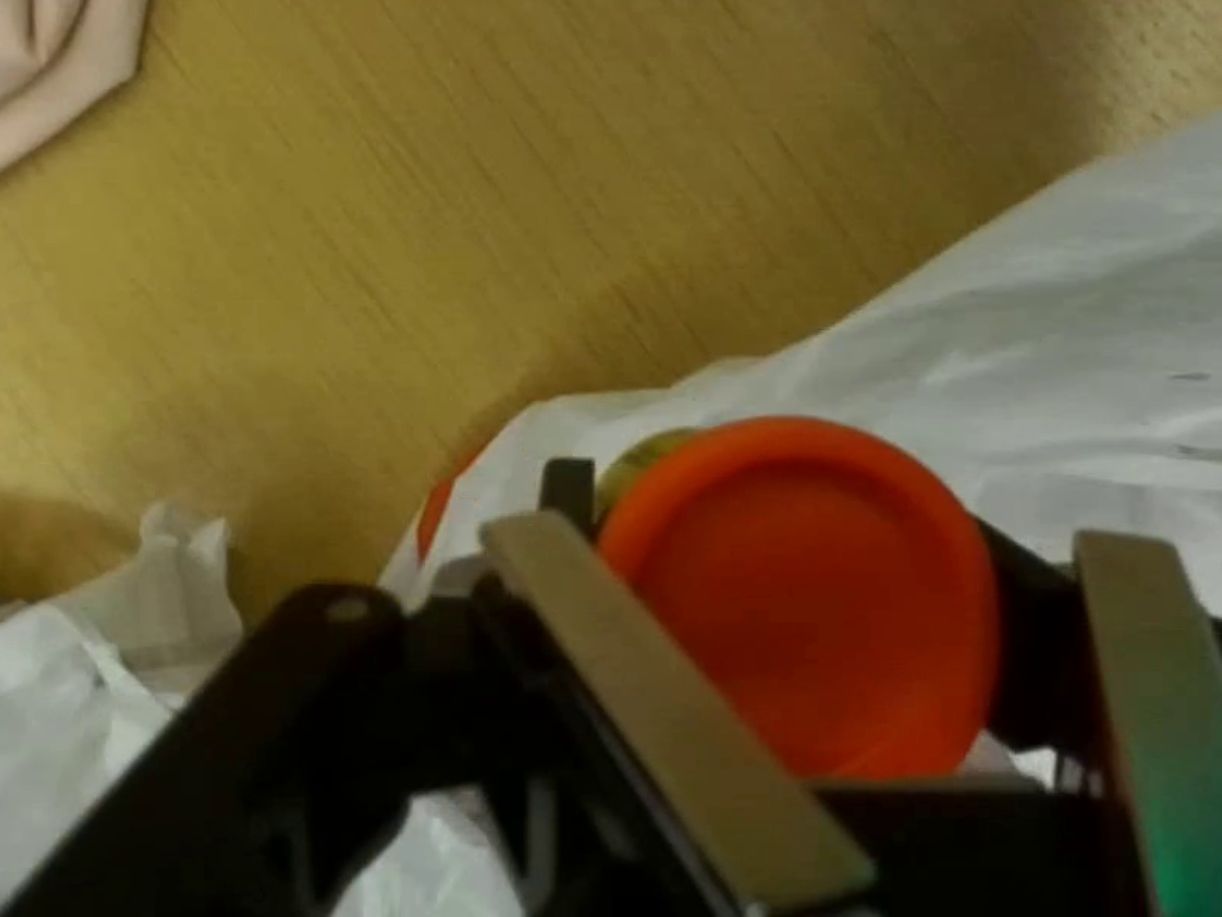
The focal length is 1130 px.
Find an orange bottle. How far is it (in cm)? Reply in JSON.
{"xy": [808, 595], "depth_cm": 12.8}
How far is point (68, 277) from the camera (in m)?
0.327
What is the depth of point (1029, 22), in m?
0.275
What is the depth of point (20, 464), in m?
0.338
